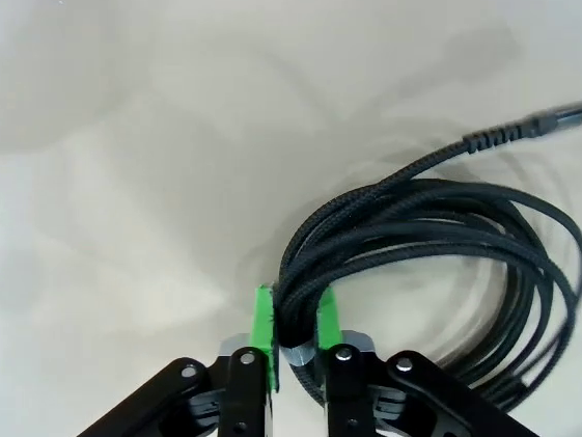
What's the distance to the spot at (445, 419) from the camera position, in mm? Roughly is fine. 79 millimeters
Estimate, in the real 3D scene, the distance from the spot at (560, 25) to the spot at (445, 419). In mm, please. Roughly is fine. 152 millimeters
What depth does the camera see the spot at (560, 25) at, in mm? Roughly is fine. 112 millimeters
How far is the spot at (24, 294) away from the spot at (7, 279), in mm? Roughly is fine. 12 millimeters
